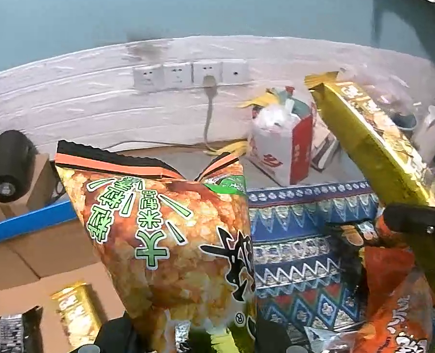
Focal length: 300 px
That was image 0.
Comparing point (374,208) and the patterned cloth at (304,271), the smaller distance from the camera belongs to the patterned cloth at (304,271).
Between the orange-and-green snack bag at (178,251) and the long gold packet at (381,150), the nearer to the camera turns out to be the orange-and-green snack bag.
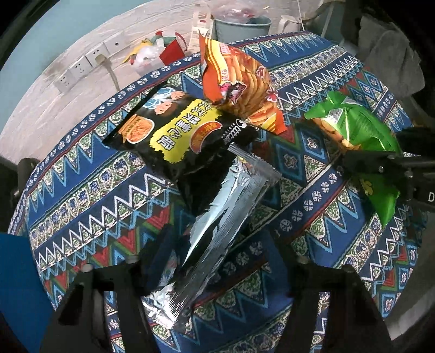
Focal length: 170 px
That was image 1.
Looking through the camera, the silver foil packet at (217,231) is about 10.4 cm away.
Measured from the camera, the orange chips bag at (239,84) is 10.0 cm away.
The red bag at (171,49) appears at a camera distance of 39.6 cm.
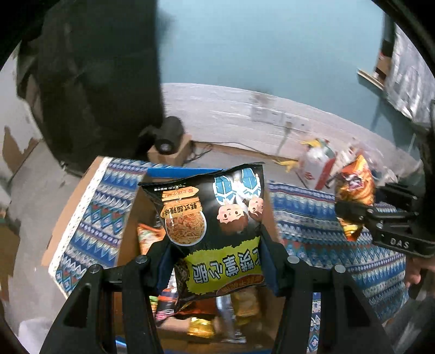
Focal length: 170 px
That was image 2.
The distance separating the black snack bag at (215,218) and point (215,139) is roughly 95.7 cm.
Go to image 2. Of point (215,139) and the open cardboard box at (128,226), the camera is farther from point (215,139).
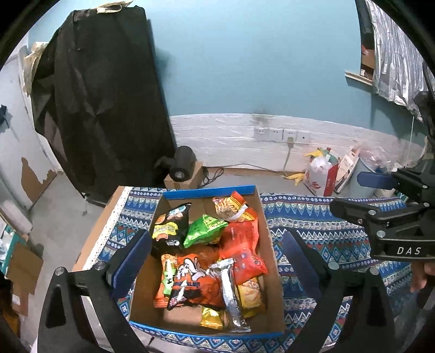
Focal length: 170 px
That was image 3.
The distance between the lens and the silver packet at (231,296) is 24.2 cm.
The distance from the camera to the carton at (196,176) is 102.4 cm.
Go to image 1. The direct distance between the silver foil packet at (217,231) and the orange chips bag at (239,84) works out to 10.0 cm.
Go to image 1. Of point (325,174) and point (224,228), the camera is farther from point (325,174).
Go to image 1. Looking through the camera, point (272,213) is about 13.3 cm away.
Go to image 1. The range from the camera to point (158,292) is 9.5 cm.
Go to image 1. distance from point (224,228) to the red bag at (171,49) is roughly 56.9 cm
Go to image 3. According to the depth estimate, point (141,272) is 24.2 cm from the camera.
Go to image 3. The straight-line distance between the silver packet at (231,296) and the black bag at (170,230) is 16.1 cm.
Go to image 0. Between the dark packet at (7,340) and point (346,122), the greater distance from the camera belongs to the dark packet at (7,340).
